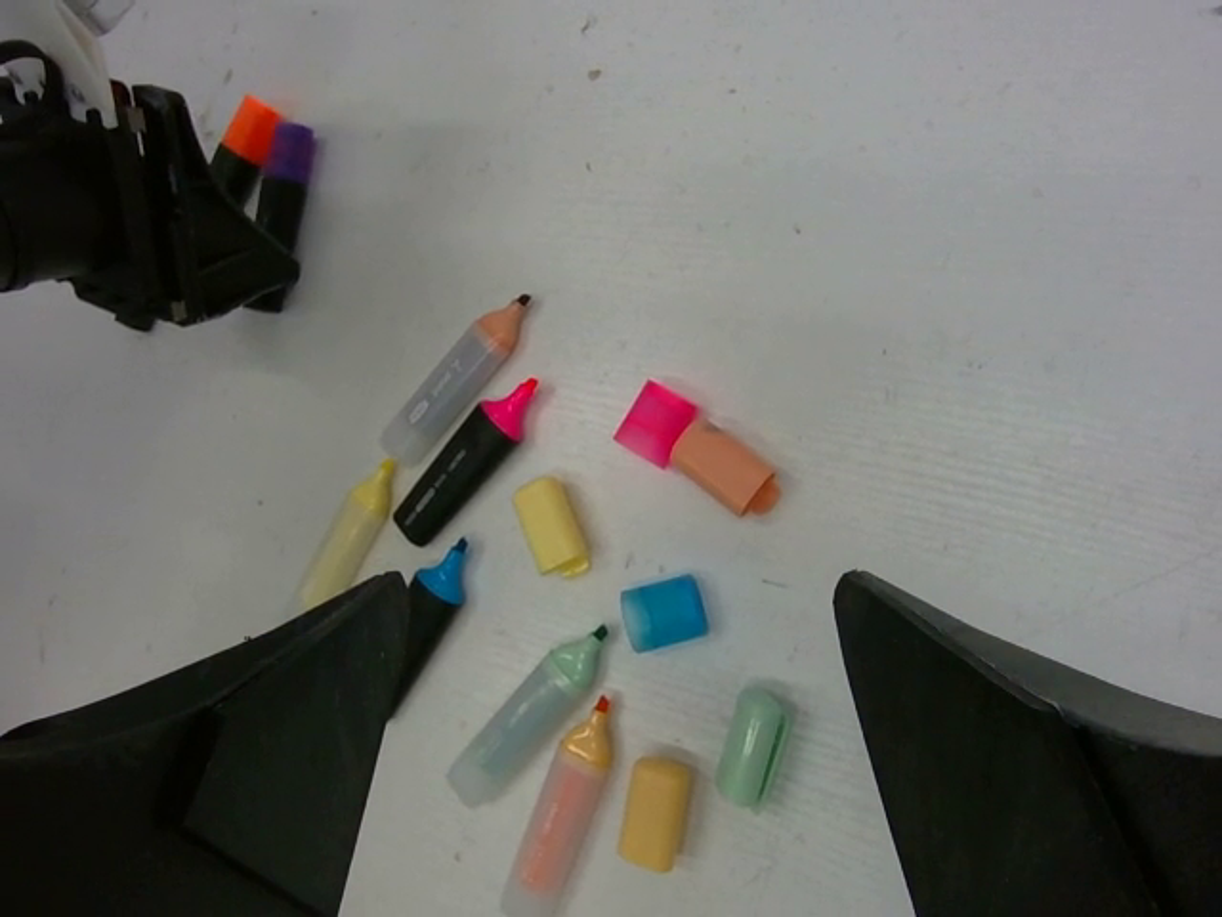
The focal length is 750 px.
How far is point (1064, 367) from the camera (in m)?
0.271
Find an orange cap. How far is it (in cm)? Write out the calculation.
Pixel: (252, 128)
Edges: (240, 155), (266, 103)
Size in the image = √((266 - 240)² + (155 - 103)²) = 58 px
Real size ≈ 3.2 cm
Depth = focal length × real size / size in the image = 750 × 3.2 / 58 = 41.4 cm
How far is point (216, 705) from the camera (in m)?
0.082
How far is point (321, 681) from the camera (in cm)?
10.8
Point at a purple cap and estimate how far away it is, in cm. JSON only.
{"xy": [291, 161], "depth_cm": 40.8}
